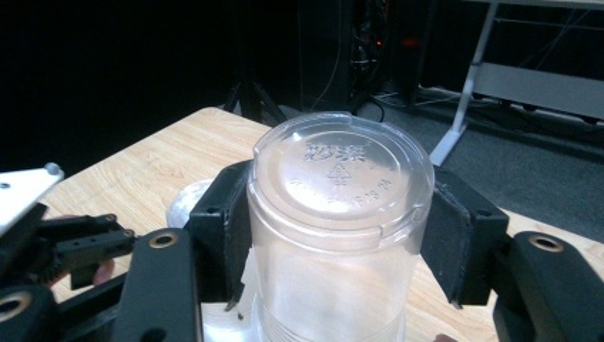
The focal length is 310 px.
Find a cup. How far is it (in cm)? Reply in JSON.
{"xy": [341, 184], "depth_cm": 8.1}
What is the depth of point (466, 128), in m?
1.666
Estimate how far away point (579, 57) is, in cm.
129.8
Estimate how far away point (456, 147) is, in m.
1.539
